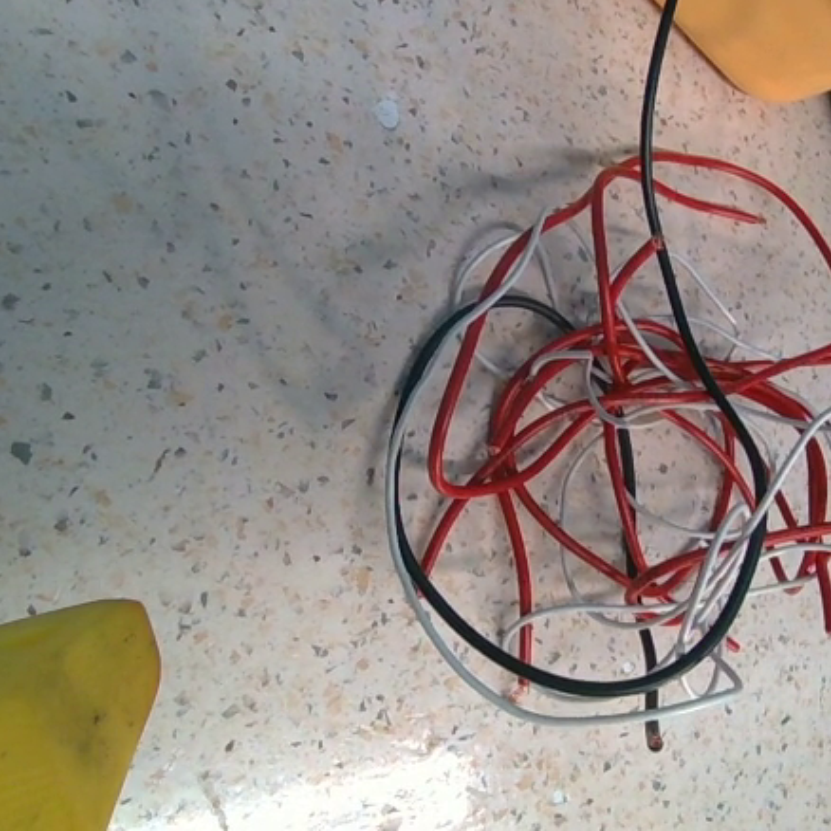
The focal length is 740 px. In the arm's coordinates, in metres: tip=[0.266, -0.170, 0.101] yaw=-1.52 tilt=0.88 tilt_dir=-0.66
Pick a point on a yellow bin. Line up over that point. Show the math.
Yellow bin: at (801, 6)
Where the gripper would land: (270, 575)
Gap right in the image ≈ 0.138 m
Gap up in the image ≈ 0.167 m
Image right, in the arm's axes = (cos(yaw), sin(yaw)) = (cos(-1.52), sin(-1.52)) = (0.051, -0.999)
Image up, in the arm's axes = (-sin(yaw), cos(yaw)) = (0.999, 0.051)
Move = gap right × image right + gap up × image up = 0.138 × (0.051, -0.999) + 0.167 × (0.999, 0.051) = (0.174, -0.129) m
Goal = tip + move = (0.266, -0.170) + (0.174, -0.129) = (0.440, -0.299) m
Length of the move = √(0.174² + (-0.129)²) = 0.217 m
Lined up before moving (within 0.02 m)? 0.217 ≥ 0.02, so no
